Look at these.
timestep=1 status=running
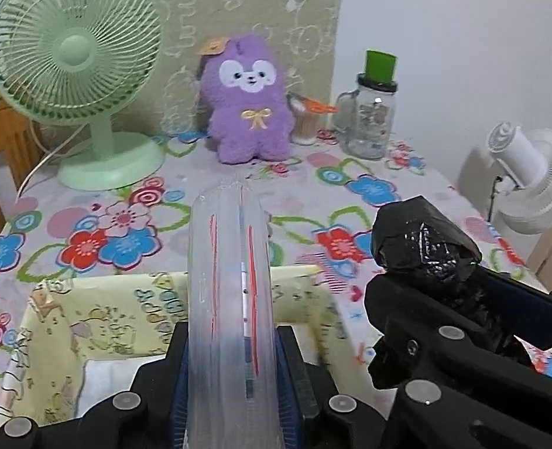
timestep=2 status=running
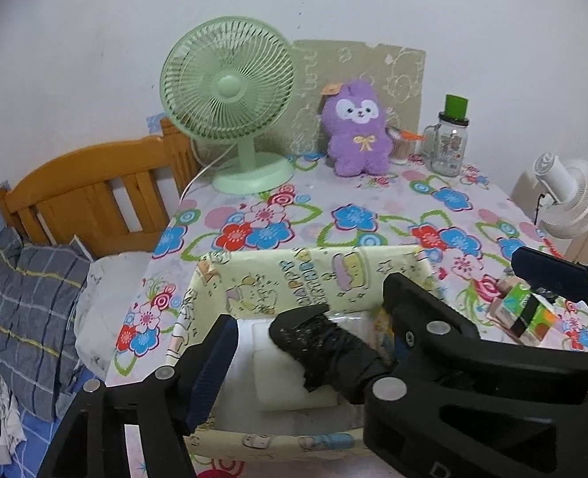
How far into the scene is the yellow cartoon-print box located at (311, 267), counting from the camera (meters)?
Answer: 0.232 m.
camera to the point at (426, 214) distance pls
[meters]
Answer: 0.427 m.
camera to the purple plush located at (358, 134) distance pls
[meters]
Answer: 0.509 m.
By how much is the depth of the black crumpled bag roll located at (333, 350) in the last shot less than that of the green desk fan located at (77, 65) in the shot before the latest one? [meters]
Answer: 0.142 m.
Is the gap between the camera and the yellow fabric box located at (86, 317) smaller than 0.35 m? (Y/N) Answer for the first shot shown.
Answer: Y.
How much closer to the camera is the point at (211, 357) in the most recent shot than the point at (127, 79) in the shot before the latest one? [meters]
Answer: 0.299 m.
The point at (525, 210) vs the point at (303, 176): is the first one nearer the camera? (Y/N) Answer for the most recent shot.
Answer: N.
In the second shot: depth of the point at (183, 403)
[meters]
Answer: 0.066 m.
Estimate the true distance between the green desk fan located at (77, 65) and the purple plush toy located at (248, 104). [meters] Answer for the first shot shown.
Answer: 0.269 m.
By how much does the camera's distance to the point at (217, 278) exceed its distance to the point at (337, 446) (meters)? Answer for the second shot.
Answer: 0.129 m.
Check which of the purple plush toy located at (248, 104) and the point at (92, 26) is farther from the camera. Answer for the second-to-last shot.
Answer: The purple plush toy located at (248, 104).
